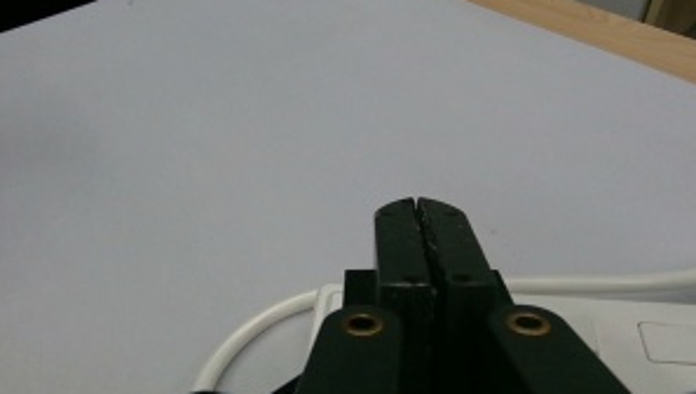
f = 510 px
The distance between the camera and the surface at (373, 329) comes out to 7.0 cm.
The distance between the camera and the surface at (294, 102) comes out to 30.4 cm.
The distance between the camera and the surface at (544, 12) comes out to 39.9 cm.
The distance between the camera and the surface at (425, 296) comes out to 7.6 cm.
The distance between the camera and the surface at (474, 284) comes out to 7.5 cm.
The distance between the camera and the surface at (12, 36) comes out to 38.7 cm.
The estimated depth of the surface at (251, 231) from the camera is 23.4 cm.
